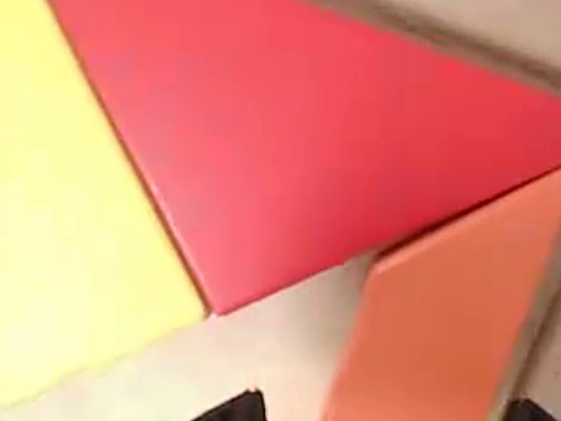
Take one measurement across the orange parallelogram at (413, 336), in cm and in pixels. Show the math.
Actual size ≈ 2.5 cm
Endpoints: (358, 315), (505, 372)
Size in the image = sqrt((505 - 358)^2 + (372 - 315)^2) = 158 px
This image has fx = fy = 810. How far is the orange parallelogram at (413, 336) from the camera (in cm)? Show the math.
Distance = focal length * actual size / size in the image = 810 * 2.5 / 158 = 12.8 cm
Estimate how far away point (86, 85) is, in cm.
12.0
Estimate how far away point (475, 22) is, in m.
0.115
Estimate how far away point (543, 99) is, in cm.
11.7
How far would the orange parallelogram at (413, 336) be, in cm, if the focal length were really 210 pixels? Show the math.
Distance = focal length * actual size / size in the image = 210 * 2.5 / 158 = 3.3 cm
